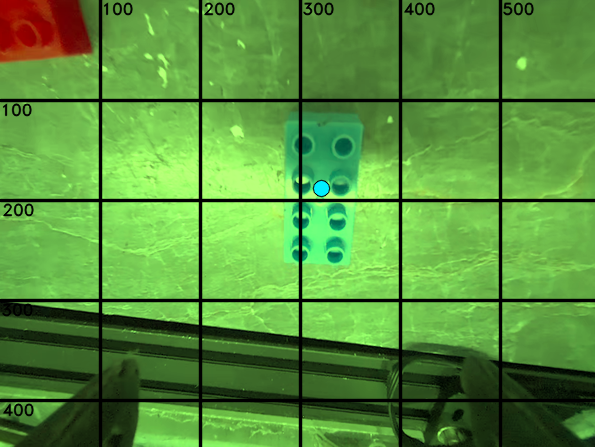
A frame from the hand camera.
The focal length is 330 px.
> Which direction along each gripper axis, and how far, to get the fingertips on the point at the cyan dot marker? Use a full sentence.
To bring the fingertips to the point at the cyan dot marker, the gripper must move 0.007 meters right, 0.024 meters up and 0.065 meters forward.
